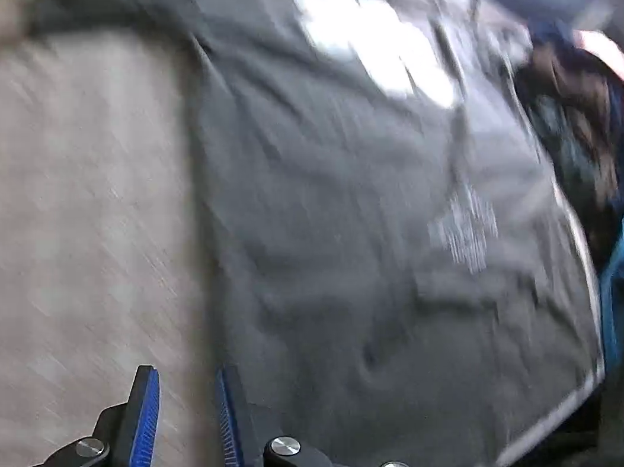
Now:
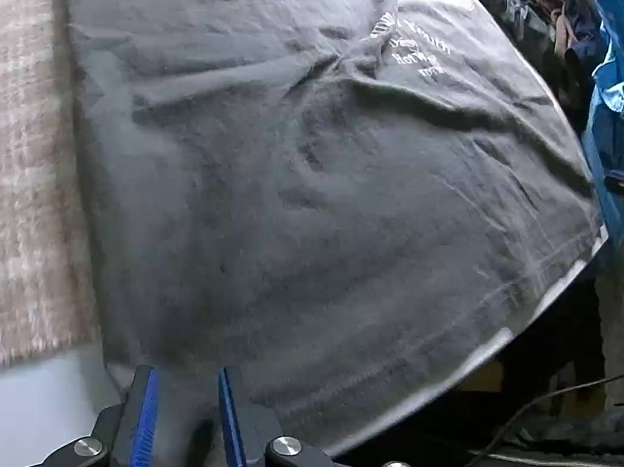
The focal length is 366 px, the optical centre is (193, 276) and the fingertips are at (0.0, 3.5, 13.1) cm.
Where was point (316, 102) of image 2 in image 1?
[387, 317]
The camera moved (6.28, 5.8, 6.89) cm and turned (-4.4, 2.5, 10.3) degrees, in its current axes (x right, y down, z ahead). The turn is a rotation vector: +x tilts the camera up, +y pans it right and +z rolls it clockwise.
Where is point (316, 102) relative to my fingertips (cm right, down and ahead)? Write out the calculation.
Same point in image 1: (387, 317)
Lens distortion: too large to triangulate
Depth by eye ≈ 15.7 cm
Right of the camera ≈ 6.0 cm
Down from the camera ≈ -8.6 cm
From the fingertips = (right, down, depth) − fingertips = (6.0, -8.6, 15.7) − (0.0, 3.5, 13.1) = (6.0, -12.1, 2.6) cm
Is that point where the fingertips would close? no
